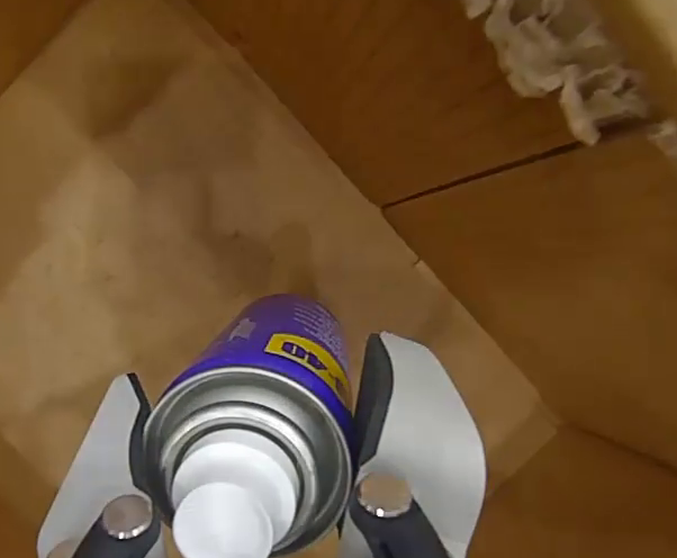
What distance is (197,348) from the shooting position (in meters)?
0.244

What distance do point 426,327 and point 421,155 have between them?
107 mm

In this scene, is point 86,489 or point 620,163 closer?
point 86,489

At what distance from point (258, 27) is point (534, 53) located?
124mm

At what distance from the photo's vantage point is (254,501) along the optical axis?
80mm

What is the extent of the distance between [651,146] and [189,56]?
0.611 feet

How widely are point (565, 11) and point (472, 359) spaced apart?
19.4 centimetres

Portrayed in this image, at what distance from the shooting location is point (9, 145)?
219mm

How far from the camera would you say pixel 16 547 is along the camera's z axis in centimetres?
21.0

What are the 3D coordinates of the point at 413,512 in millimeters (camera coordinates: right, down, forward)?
(12, 38, 85)

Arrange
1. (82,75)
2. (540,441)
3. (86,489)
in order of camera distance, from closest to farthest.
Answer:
1. (86,489)
2. (82,75)
3. (540,441)

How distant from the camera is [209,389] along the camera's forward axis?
10.0cm

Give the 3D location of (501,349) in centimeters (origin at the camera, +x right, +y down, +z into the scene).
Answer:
(7.7, 3.6, 27.2)

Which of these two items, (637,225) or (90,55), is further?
(90,55)

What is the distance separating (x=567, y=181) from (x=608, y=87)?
3.3 centimetres

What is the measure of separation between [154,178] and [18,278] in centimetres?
7.4

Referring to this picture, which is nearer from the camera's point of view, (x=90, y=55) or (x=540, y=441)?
(x=90, y=55)

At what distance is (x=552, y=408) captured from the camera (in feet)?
0.906

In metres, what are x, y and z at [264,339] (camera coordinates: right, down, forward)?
(-0.017, 0.015, 0.123)

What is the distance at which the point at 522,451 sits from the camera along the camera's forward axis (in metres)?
0.278

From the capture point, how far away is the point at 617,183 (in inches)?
4.81

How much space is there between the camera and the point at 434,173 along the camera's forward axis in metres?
0.185

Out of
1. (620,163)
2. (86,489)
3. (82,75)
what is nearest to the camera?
(86,489)
